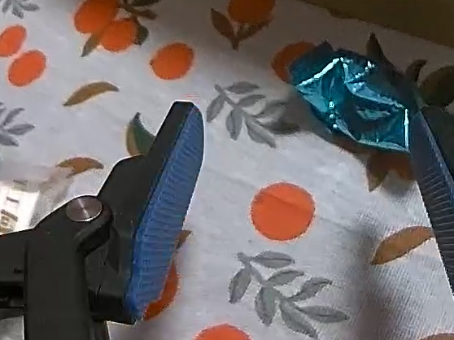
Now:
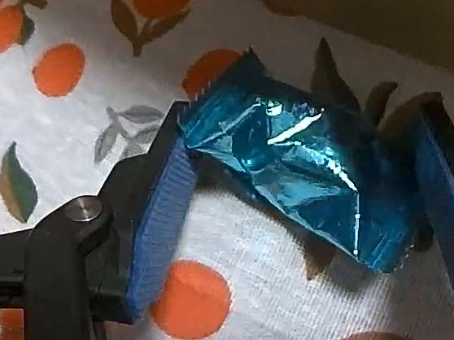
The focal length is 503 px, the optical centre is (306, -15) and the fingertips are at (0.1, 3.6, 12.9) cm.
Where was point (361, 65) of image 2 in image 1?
[400, 49]
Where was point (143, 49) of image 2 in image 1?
[239, 44]
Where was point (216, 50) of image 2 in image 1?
[296, 43]
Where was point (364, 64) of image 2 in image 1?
[402, 49]
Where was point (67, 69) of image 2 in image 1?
[179, 60]
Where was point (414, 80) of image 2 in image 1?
[438, 58]
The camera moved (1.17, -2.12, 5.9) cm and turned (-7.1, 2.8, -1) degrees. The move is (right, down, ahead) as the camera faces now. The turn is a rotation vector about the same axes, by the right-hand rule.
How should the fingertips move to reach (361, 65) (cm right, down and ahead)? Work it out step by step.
Same point in image 1: (400, 49)
Lens distortion: small
Corrected for the turn = (400, 49) rotated by (7.1, -2.8, 1) degrees = (374, -13)
Disparity in y = -13 - 65 = -78 px
Pixels from centre = -13 - (-15) = 2 px
Depth = (focal length * move down - pixels from centre * move ahead) / disparity = (503 * (-2.12) - 2 * 5.9) / (-78) = (-1066.36 - 11.8) / (-78) = -1078.16 / (-78) = 13.8 cm
Right of the camera = (x - centre x) * depth / focal length = (361 - 306) * 13.8 / 503 = 1.5 cm
Down from the camera = (y - centre y) * depth / focal length = (65 - (-15)) * 13.8 / 503 = 2.2 cm
Offset = (right, down, depth) - fingertips = (1.5, 2.2, 13.8) - (0.1, 3.6, 12.9) = (1.4, -1.4, 0.9) cm
Between the fingers? maybe
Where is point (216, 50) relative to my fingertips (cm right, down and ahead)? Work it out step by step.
Same point in image 1: (296, 43)
Lens distortion: small
Corrected for the turn = (296, 43) rotated by (7.1, -2.8, 1) degrees = (271, -20)
Disparity in y = -20 - 50 = -70 px
Pixels from centre = -20 - (-15) = -5 px
Depth = (focal length * move down - pixels from centre * move ahead) / disparity = (503 * (-2.12) - (-5) * 5.9) / (-70) = (-1066.36 - (-29.5)) / (-70) = -1036.86 / (-70) = 14.8 cm
Right of the camera = (x - centre x) * depth / focal length = (216 - 306) * 14.8 / 503 = -2.6 cm
Down from the camera = (y - centre y) * depth / focal length = (50 - (-15)) * 14.8 / 503 = 1.9 cm
Offset = (right, down, depth) - fingertips = (-2.6, 1.9, 14.8) - (0.1, 3.6, 12.9) = (-2.7, -1.7, 1.9) cm
Between the fingers? no
